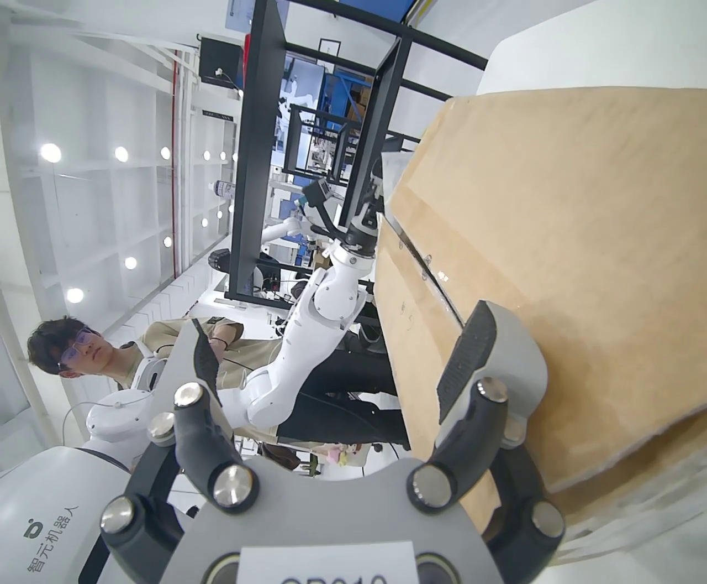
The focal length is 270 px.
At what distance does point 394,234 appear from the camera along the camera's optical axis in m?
0.312

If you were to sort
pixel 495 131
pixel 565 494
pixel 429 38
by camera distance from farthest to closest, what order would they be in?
pixel 429 38 > pixel 495 131 > pixel 565 494

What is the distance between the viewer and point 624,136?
99mm

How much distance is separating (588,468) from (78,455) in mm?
566

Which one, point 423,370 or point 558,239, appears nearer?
point 558,239

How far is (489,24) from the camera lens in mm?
1569

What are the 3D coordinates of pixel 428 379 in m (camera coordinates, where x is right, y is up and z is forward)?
(0.058, -0.065, 0.193)

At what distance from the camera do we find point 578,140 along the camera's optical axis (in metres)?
0.119

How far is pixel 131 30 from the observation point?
8.315 feet

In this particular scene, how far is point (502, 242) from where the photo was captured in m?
0.151

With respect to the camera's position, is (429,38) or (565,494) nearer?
(565,494)

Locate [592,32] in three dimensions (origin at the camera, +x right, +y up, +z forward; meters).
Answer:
(0.290, 0.305, 0.272)

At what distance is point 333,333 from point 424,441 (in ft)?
1.096

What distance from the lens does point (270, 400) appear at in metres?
0.571

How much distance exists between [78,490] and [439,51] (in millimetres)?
1077

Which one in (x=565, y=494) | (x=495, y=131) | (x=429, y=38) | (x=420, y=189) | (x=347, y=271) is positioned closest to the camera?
(x=565, y=494)

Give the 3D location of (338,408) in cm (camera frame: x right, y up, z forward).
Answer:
(-3.2, -38.6, 86.3)

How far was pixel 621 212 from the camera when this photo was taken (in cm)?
9.6

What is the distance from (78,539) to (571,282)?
519 mm

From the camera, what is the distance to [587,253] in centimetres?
10.5

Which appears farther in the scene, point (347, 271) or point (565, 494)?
point (347, 271)

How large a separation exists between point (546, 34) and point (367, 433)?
1.033 m

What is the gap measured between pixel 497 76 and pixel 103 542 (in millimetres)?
903
